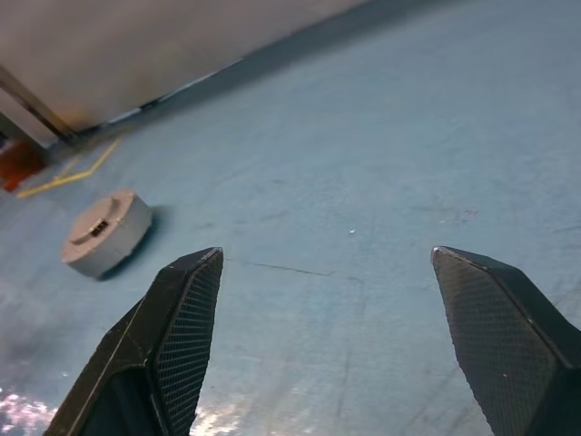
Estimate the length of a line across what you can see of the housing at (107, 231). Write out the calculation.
Actual size ≈ 8.7 cm
Opposite edges: (72, 267), (141, 198)
Apparent size = √((141 - 72)² + (267 - 198)²) = 98 px
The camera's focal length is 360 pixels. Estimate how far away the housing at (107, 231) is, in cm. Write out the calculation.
Depth = focal length · actual size / apparent size = 360 · 8.7 / 98 = 32.0 cm
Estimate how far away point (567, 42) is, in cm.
23.6
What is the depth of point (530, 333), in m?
0.063
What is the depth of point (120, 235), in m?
0.324
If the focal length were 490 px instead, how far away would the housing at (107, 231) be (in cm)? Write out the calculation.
Depth = focal length · actual size / apparent size = 490 · 8.7 / 98 = 43.5 cm
